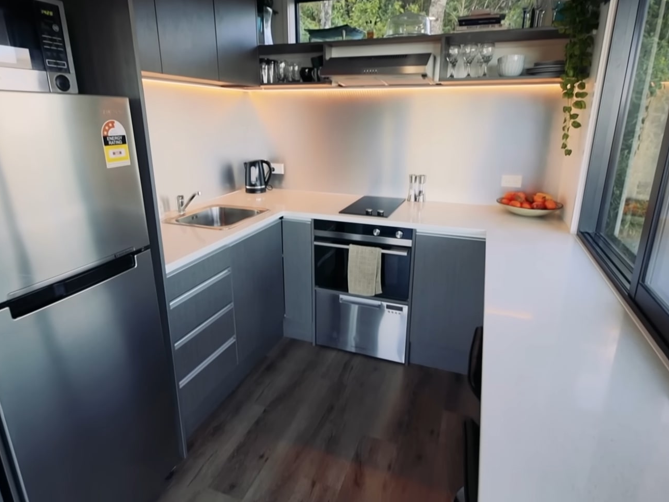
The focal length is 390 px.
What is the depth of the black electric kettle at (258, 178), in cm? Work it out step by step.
Opposite edges: (258, 159), (258, 193)
Actual size ≈ 26.0 cm
Size in the image = 193 - 159 = 34 px
Depth = focal length × actual size / size in the image = 390 × 26.0 / 34 = 298.2 cm
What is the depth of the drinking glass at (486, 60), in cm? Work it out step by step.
Opposite edges: (486, 43), (486, 75)
Actual size ≈ 19.5 cm
Size in the image = 75 - 43 = 32 px
Depth = focal length × actual size / size in the image = 390 × 19.5 / 32 = 237.7 cm
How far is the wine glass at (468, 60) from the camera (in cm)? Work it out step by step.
Opposite edges: (469, 43), (469, 76)
Actual size ≈ 19.4 cm
Size in the image = 76 - 43 = 33 px
Depth = focal length × actual size / size in the image = 390 × 19.4 / 33 = 229.3 cm
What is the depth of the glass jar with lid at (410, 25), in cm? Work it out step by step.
Opposite edges: (386, 24), (430, 22)
Actual size ≈ 27.6 cm
Size in the image = √((430 - 386)² + (24 - 22)²) = 44 px
Depth = focal length × actual size / size in the image = 390 × 27.6 / 44 = 244.6 cm
